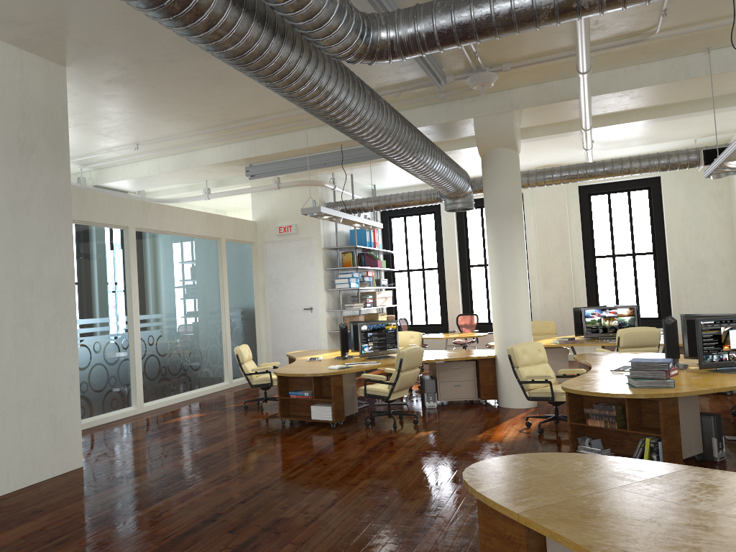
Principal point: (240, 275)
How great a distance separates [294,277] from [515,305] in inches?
221

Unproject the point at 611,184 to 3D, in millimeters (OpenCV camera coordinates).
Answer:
(8347, -2064, 14356)

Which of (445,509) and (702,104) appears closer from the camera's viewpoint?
(445,509)

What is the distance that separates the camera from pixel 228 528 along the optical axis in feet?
15.8

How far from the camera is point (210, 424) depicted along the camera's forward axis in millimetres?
9022

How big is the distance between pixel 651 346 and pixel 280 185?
23.2 ft

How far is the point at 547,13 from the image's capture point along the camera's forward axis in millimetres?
4026

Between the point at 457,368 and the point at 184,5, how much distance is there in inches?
295

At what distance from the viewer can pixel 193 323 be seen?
11981 mm

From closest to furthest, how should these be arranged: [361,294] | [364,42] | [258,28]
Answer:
[258,28]
[364,42]
[361,294]

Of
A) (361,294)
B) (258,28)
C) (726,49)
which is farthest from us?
(361,294)

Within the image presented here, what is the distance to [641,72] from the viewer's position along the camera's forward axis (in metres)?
8.06

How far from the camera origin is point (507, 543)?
9.84 ft

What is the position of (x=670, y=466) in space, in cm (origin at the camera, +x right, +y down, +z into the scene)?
(219, 97, 325)

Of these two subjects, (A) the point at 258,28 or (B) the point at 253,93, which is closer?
(A) the point at 258,28

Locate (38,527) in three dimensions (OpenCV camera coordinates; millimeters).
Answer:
(-1602, 1995, 5049)

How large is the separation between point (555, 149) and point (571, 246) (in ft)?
9.18

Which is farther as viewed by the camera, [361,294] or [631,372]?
[361,294]

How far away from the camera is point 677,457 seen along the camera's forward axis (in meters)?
5.49

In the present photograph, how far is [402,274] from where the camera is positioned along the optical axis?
22047 mm

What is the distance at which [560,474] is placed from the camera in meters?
3.22

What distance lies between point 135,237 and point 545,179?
715 cm

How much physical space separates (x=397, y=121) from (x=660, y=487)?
15.8 ft
